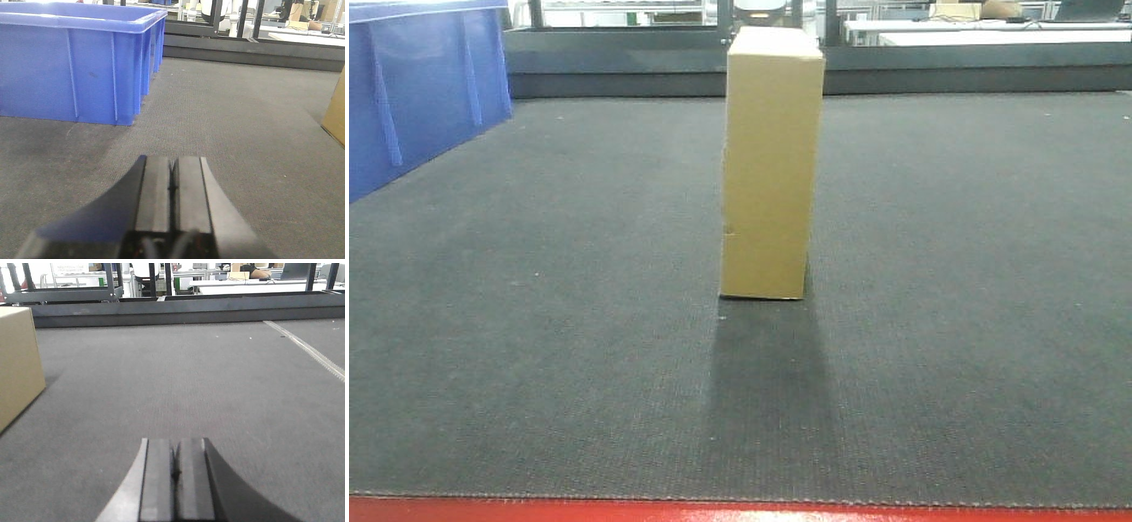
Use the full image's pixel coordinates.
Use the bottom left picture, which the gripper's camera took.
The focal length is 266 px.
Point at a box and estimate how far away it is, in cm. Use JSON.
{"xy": [19, 363], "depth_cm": 41.9}
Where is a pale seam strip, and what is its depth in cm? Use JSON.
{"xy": [312, 352], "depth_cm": 63.1}
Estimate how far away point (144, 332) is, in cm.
88.3
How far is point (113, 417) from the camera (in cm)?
41.8
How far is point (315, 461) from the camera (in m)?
0.31
